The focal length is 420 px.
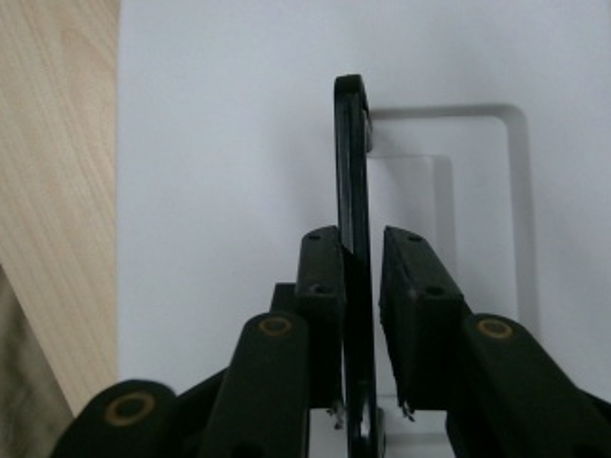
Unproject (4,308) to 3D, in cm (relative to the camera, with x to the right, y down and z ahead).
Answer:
(-18.1, 4.8, 25.4)

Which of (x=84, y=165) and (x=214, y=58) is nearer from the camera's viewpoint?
(x=214, y=58)

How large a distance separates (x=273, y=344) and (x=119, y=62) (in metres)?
0.128

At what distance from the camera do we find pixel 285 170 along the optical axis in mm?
145

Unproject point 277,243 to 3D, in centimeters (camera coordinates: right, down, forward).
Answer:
(-0.9, 0.5, 13.8)

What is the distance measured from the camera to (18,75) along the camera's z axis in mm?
178

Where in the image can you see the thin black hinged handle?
(352,172)

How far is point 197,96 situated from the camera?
147mm

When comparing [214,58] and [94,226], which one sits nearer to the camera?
[214,58]

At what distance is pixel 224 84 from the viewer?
0.477ft

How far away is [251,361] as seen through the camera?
63 mm

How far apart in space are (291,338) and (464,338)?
29 millimetres

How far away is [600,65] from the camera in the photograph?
0.134 meters

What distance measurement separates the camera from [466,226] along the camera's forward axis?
0.139 m

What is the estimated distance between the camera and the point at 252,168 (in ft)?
0.482

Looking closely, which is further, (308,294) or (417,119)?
(417,119)

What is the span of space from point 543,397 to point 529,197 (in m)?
0.099

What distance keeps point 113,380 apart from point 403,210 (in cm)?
13.2
